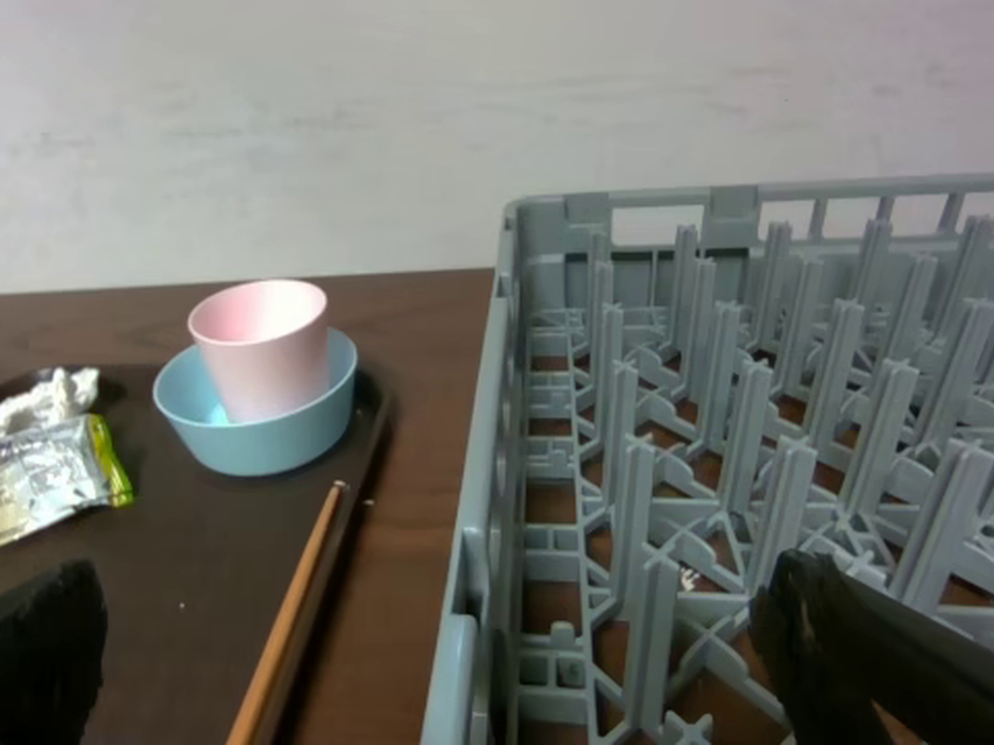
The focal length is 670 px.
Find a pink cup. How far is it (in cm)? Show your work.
Location: (272, 303)
Endpoints: (210, 371), (323, 321)
Span in pixels = sqrt((323 - 210)^2 + (371 - 321)^2) = 124 px
True span ≈ 6.6 cm
Depth = focal length * true span / span in pixels = 670 * 6.6 / 124 = 35.7 cm
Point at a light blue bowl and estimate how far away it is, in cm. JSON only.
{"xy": [257, 448], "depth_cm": 36.0}
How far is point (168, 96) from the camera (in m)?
0.56
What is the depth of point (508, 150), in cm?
56.0
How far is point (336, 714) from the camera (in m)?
0.26
